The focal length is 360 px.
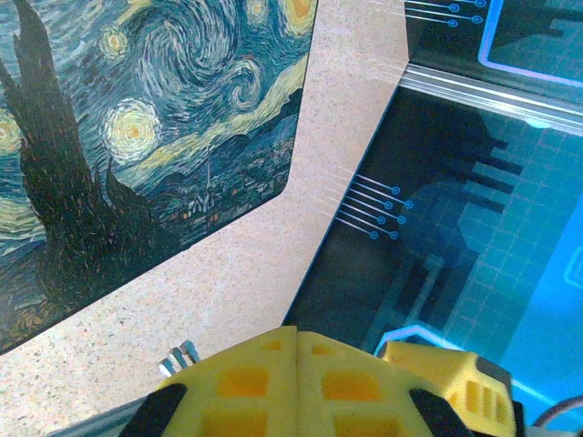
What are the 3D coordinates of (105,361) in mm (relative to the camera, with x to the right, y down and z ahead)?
(-183, 141, 344)

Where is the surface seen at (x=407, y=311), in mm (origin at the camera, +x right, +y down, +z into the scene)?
(242, 195, 736)

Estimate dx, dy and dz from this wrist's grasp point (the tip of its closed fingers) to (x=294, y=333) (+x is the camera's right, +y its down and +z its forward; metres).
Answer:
(0.000, -0.007, -0.009)

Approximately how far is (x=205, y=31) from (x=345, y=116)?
0.454 metres

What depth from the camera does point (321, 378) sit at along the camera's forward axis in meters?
0.066

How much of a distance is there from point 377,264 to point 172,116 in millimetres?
658

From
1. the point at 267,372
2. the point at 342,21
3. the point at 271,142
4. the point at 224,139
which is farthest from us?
the point at 342,21

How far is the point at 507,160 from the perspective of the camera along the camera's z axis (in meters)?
0.718

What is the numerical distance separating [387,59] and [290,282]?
18.44 inches

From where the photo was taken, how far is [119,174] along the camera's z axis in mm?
170

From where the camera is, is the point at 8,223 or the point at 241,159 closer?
the point at 8,223

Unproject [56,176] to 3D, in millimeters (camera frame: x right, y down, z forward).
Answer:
(-97, -17, 145)

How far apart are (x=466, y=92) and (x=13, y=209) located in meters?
0.827

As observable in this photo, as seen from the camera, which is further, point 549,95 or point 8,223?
point 549,95

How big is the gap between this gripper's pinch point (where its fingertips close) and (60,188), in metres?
0.122

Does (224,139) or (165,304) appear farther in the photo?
(165,304)

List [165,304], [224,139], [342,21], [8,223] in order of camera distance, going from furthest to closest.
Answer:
[342,21] > [165,304] > [224,139] > [8,223]

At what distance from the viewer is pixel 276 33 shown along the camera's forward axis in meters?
0.225

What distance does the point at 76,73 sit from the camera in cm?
13.5

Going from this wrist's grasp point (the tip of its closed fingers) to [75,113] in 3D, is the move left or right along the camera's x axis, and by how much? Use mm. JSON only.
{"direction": "left", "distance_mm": 88}

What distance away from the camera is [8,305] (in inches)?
5.87

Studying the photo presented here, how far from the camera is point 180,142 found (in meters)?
0.195

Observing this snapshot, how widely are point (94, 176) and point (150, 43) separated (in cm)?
6.5

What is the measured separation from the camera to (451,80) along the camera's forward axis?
75.4 cm

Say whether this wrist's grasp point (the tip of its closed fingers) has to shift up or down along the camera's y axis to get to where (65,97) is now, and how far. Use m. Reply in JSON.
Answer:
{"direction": "up", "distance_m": 0.081}

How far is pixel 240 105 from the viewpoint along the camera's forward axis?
0.737 feet

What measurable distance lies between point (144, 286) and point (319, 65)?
339 millimetres
